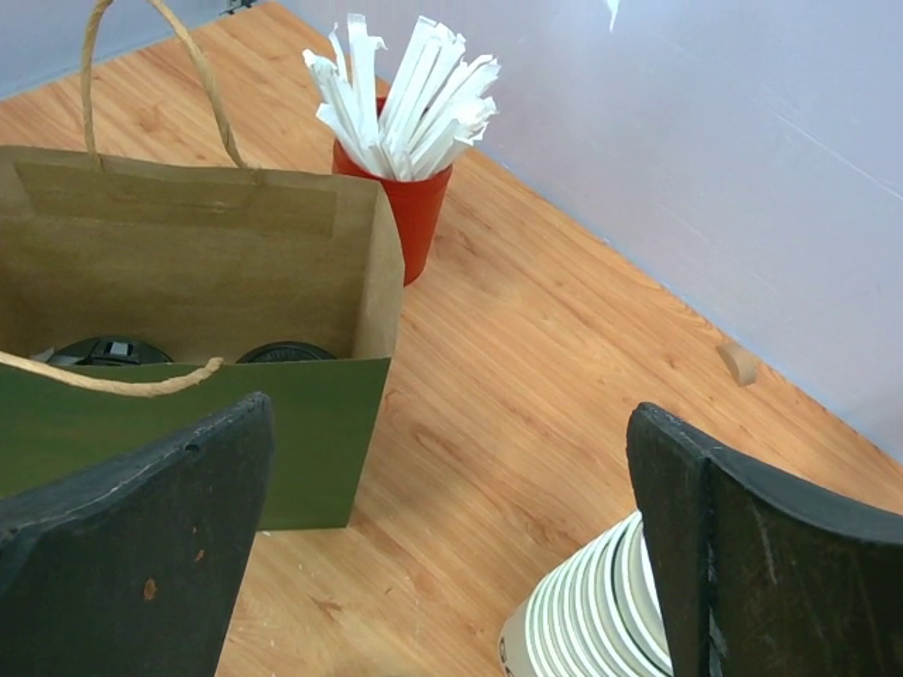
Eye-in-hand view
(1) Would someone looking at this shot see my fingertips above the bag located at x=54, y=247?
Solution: No.
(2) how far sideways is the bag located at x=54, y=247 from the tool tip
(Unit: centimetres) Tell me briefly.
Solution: Approximately 22.6 cm to the left.
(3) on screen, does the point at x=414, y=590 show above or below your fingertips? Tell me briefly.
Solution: In the photo, the point at x=414, y=590 is below the fingertips.
